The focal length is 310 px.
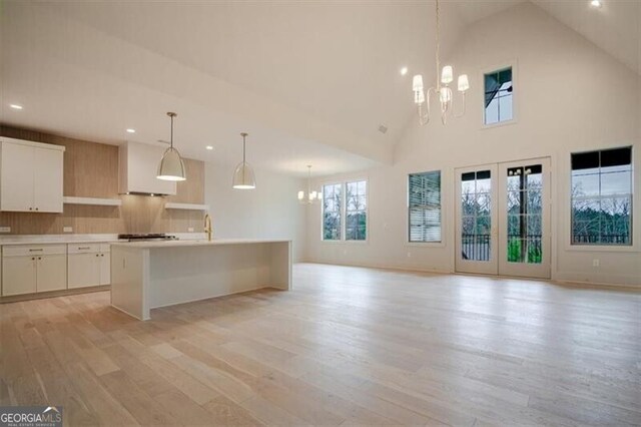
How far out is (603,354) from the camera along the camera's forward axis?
104 inches

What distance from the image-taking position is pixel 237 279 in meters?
5.22

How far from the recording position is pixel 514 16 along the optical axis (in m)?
6.64

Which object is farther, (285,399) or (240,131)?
(240,131)

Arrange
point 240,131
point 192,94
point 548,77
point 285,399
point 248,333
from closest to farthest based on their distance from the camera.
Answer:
point 285,399, point 248,333, point 192,94, point 240,131, point 548,77

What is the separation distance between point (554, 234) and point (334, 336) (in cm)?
542

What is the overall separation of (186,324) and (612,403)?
11.9ft

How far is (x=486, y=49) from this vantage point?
7027 mm

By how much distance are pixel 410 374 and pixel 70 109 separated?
525 cm

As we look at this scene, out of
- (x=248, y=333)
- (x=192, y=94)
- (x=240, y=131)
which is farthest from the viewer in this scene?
(x=240, y=131)

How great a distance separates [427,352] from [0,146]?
6337mm

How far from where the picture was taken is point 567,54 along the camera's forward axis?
20.1 feet

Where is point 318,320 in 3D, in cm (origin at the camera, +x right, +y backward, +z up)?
(-2, -361, -122)

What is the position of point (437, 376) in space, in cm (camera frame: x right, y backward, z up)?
(84, -225, -117)

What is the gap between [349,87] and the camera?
19.3 feet

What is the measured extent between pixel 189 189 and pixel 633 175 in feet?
28.6

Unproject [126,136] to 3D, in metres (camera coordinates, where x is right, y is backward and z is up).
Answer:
(-3.41, -5.54, 1.35)

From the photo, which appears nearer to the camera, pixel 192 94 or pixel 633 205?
pixel 192 94

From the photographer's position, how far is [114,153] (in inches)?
241

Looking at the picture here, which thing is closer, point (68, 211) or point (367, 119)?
point (68, 211)

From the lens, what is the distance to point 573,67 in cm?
606

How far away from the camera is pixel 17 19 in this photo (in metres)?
2.90

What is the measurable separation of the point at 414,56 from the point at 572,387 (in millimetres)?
6118
